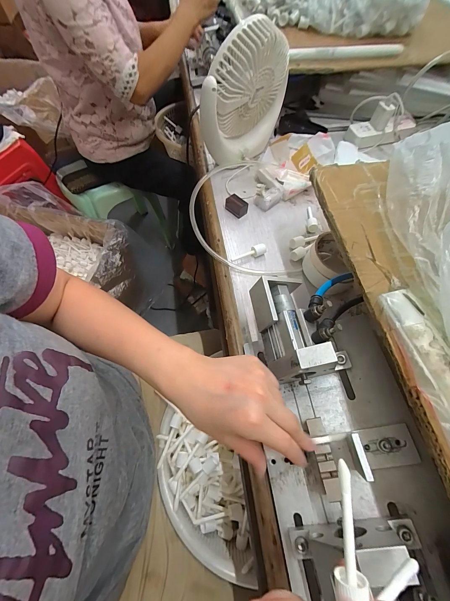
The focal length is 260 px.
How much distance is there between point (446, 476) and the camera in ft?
0.607

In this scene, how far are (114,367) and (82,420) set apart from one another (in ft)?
0.783

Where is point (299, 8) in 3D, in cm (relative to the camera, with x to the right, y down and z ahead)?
(17.7, -68.8, 61.2)

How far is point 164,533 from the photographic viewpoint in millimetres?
391

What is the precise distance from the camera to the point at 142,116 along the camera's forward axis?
2.594 feet

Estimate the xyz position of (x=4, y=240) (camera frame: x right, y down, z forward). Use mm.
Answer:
(-181, -50, 213)

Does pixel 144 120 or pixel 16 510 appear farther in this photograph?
pixel 144 120

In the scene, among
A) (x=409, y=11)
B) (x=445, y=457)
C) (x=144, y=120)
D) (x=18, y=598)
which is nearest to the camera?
(x=18, y=598)

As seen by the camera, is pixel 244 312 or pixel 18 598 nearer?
pixel 18 598

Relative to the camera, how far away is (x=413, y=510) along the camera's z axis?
24.2 centimetres

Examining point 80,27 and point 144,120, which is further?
point 144,120

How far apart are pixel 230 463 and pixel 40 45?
3.247ft

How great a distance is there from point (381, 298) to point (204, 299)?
948 millimetres

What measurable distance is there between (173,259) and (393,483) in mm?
1230

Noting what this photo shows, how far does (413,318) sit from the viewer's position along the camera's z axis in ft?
0.751

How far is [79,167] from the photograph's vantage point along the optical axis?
917 millimetres

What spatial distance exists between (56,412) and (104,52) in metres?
0.725

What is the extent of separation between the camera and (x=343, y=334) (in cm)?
32.5

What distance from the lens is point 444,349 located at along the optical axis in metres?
0.214

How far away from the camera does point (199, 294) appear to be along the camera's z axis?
3.811 ft

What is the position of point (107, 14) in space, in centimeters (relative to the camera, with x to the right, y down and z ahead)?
(-24.4, -59.2, 53.7)

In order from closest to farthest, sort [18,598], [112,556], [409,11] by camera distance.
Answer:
[18,598], [112,556], [409,11]

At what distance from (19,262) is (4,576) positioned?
20.6 centimetres
